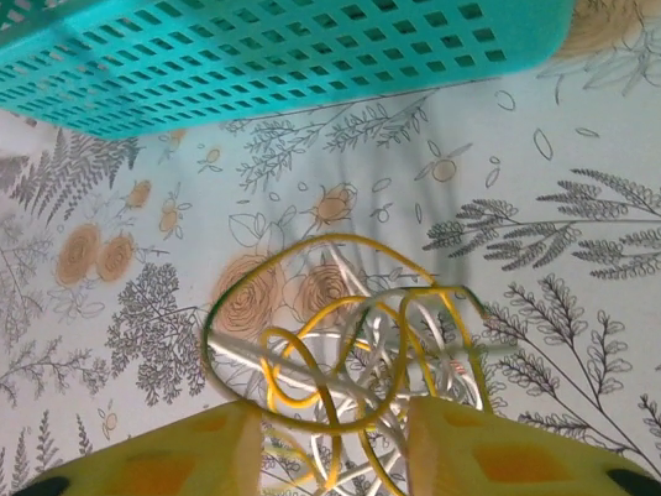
In this photo, of the point at [138, 490] and the table at pixel [598, 252], the more distant one is the table at pixel [598, 252].
In this photo, of the point at [305, 111] and the teal basket at pixel [240, 30], the more distant one is the point at [305, 111].
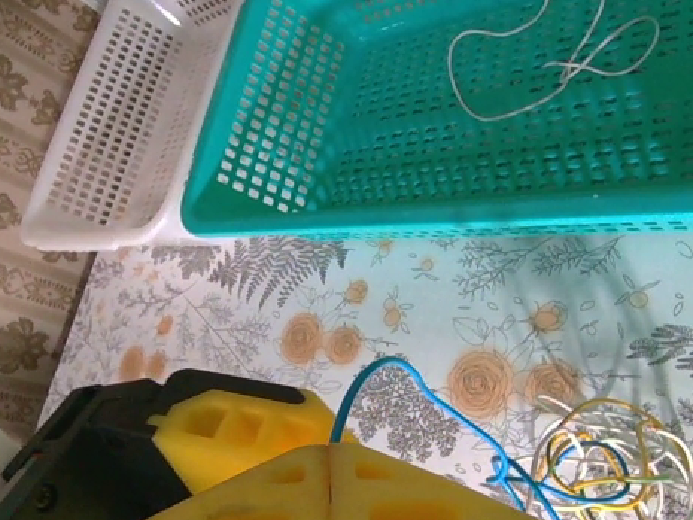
In this photo, of the teal basket at pixel [331, 90] and the point at [413, 446], the more distant one is the teal basket at pixel [331, 90].
In this photo, of the point at [316, 504] and the point at [628, 184], the more distant one is the point at [628, 184].
